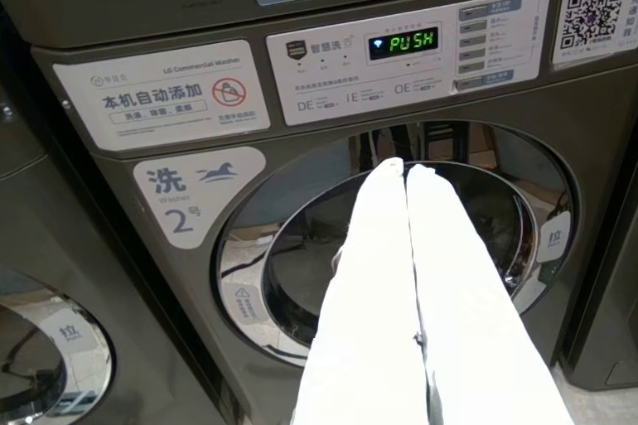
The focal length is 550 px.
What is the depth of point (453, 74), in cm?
56.6
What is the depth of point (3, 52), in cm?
53.3
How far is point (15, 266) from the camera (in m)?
0.685
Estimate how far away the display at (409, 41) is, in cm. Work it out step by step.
Actual span ≈ 6.8 cm
Endpoints: (369, 49), (437, 37)
Apparent span = √((437 - 369)² + (49 - 37)²) = 69 px
Distance = focal length × actual span / apparent span = 550 × 6.8 / 69 = 54.2 cm
